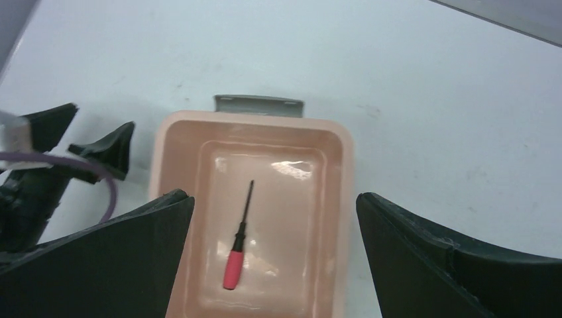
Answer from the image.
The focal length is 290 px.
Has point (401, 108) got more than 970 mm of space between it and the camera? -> no
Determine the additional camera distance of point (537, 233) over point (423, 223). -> 325 mm
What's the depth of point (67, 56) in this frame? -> 473 mm
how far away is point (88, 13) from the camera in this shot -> 477 mm
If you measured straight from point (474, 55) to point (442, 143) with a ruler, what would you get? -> 148 mm
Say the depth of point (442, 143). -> 438 mm
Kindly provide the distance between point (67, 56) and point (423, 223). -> 583 mm
